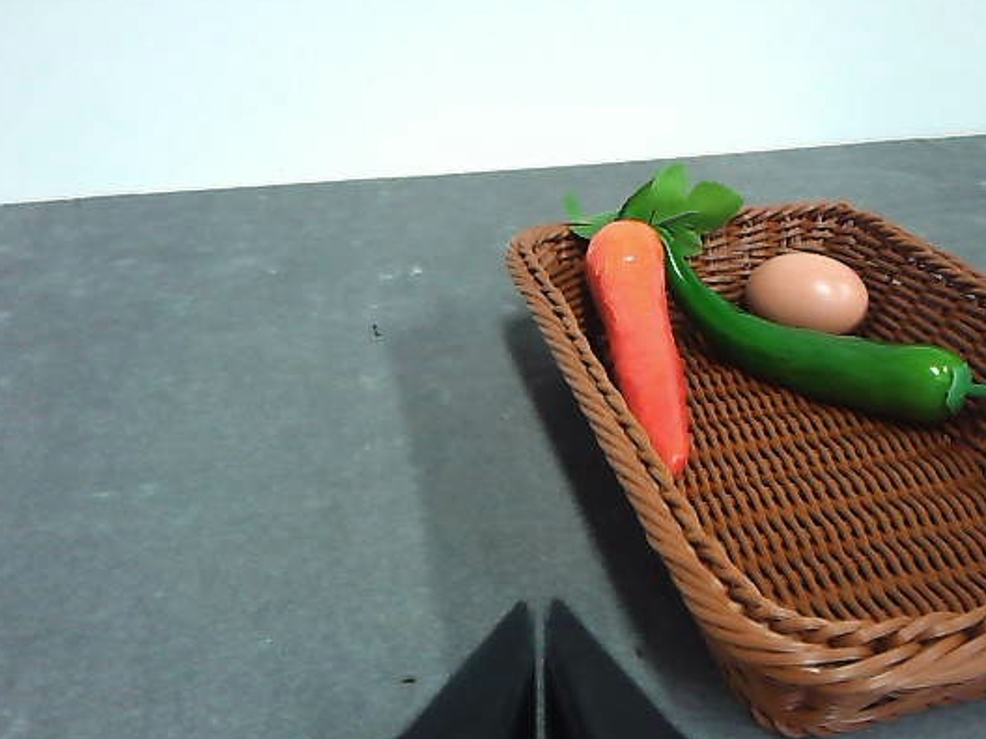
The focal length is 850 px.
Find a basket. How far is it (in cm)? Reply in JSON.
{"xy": [901, 532], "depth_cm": 31.5}
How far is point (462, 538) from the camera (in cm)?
33.1
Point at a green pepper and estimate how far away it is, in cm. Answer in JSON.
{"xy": [826, 361], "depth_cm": 37.2}
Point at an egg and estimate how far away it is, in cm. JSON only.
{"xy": [807, 290], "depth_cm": 41.7}
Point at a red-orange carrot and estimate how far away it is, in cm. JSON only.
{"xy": [641, 336], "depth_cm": 36.6}
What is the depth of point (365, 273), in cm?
55.8
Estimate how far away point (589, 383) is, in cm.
30.2
